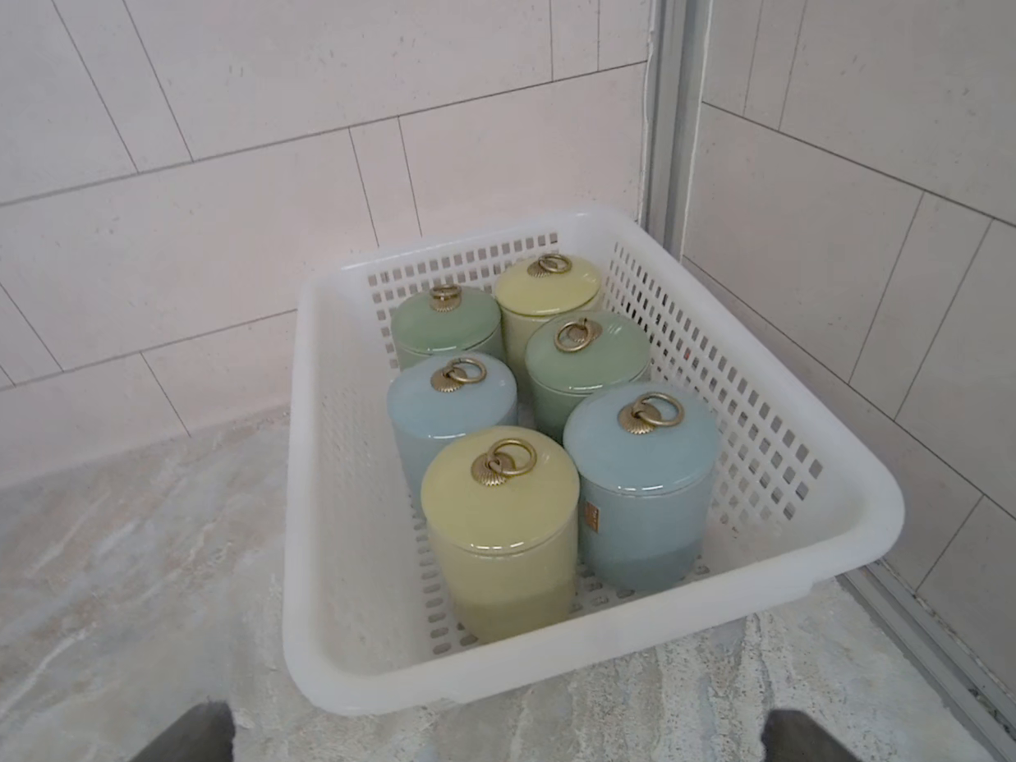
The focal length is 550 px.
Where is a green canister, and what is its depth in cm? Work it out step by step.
Position in the image: (449, 319)
Edges: (391, 329), (500, 321)
Size in pixels = sqrt((500 - 391)^2 + (329 - 321)^2) = 109 px
Actual size: about 7.8 cm
Depth = focal length * actual size / size in pixels = 550 * 7.8 / 109 = 39.4 cm
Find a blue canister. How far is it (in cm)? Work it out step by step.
Position in the image: (641, 438)
Edges: (619, 587), (649, 386)
Size in pixels = sqrt((649 - 619)^2 + (587 - 386)^2) = 203 px
Actual size: about 10.8 cm
Depth = focal length * actual size / size in pixels = 550 * 10.8 / 203 = 29.3 cm
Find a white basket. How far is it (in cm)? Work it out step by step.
Position in the image: (806, 503)
Edges: (287, 518), (786, 368)
Size in pixels = sqrt((786 - 287)^2 + (518 - 368)^2) = 521 px
Actual size: about 26.7 cm
Depth = focal length * actual size / size in pixels = 550 * 26.7 / 521 = 28.2 cm
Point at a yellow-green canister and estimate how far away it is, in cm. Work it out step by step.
Position in the image: (498, 493)
Edges: (431, 547), (576, 516)
Size in pixels = sqrt((576 - 431)^2 + (547 - 516)^2) = 148 px
Actual size: about 7.1 cm
Depth = focal length * actual size / size in pixels = 550 * 7.1 / 148 = 26.4 cm
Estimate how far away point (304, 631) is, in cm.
22.4
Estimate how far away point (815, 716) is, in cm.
27.4
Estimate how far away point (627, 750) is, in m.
0.28
